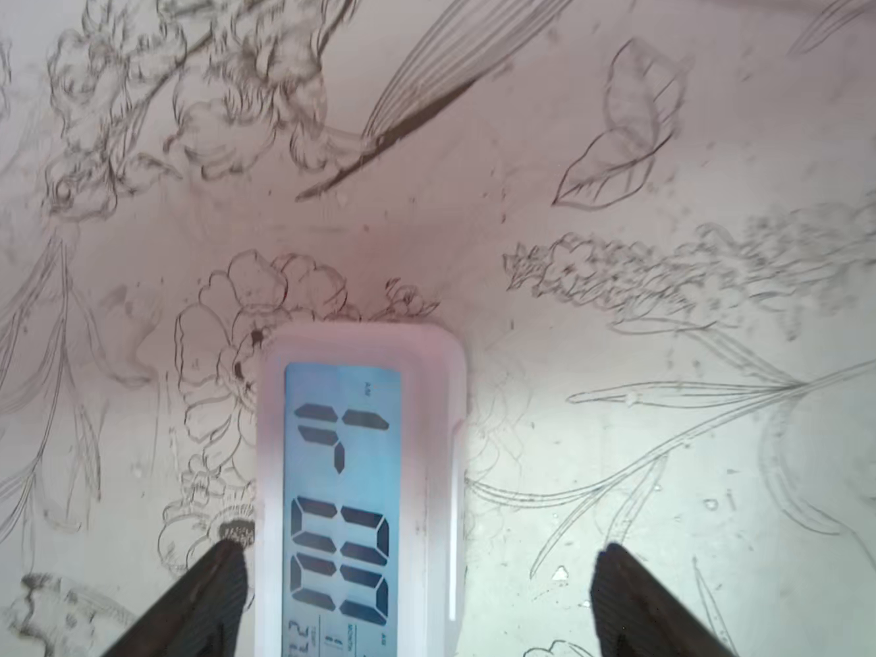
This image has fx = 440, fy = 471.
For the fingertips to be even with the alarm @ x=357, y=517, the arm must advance forty-eight millimetres.
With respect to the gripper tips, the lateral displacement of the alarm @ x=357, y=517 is twenty-two millimetres left.
